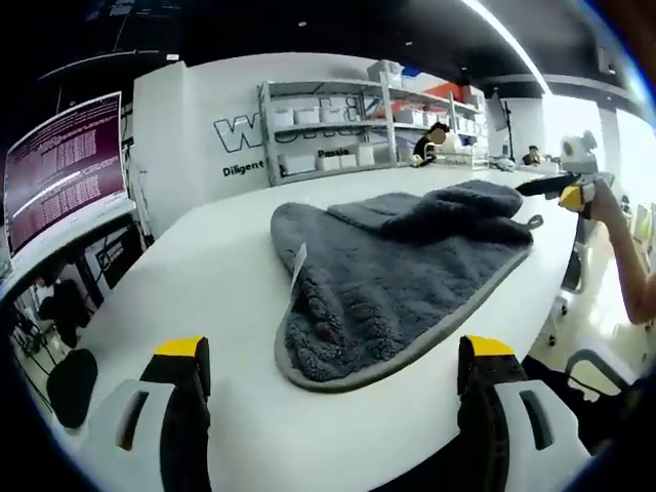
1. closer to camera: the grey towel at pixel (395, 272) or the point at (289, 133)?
The grey towel at pixel (395, 272)
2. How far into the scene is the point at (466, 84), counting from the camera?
125.8 inches
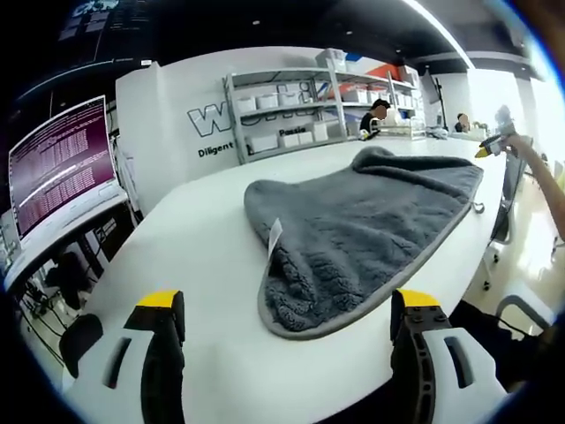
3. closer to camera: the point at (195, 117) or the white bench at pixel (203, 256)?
The white bench at pixel (203, 256)
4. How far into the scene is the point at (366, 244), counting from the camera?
7.2 inches
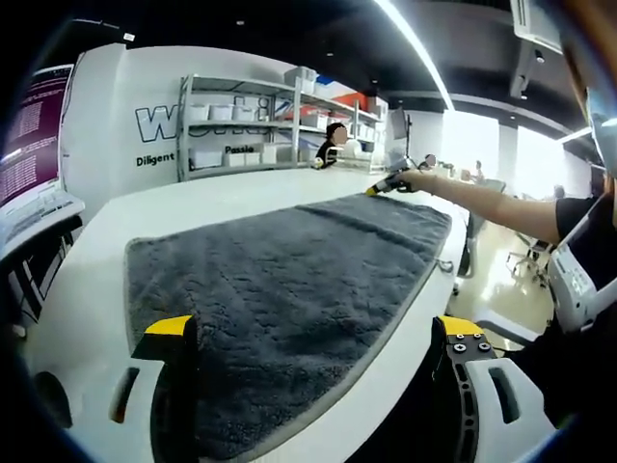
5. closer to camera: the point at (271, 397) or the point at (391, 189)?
The point at (271, 397)
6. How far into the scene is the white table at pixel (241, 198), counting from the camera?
22.4 inches
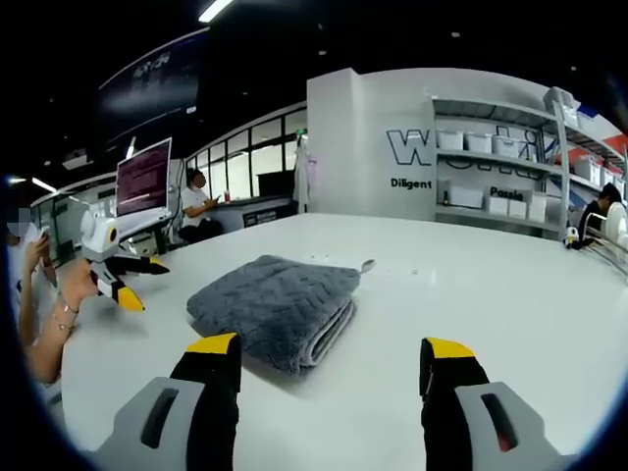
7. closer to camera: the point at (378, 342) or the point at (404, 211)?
The point at (378, 342)
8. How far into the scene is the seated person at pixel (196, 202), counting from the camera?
84.4 inches
